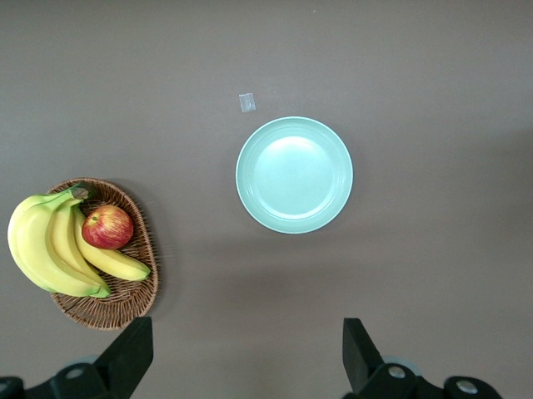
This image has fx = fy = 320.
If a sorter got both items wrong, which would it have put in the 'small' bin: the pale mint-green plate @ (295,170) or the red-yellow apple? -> the pale mint-green plate
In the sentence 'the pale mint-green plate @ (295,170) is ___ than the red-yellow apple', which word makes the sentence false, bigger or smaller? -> smaller
